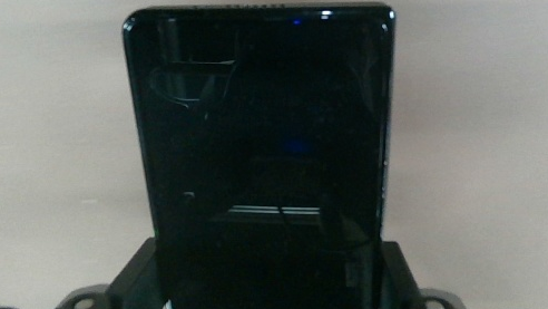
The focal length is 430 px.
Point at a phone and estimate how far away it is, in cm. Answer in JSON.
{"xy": [261, 103], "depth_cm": 11.5}
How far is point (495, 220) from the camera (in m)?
0.216
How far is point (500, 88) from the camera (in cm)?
19.3
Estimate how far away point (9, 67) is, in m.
0.192
